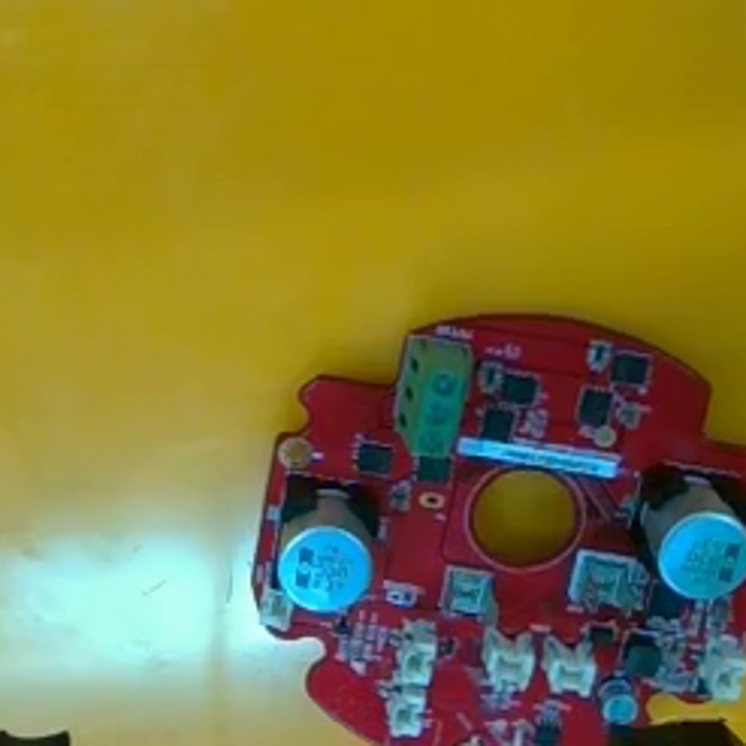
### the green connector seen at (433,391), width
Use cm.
1.2 cm

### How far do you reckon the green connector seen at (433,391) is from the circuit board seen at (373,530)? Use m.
0.026 m

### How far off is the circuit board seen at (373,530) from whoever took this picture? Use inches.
8.0 in

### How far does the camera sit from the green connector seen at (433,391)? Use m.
0.202 m

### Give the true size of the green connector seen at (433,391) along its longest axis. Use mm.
22 mm

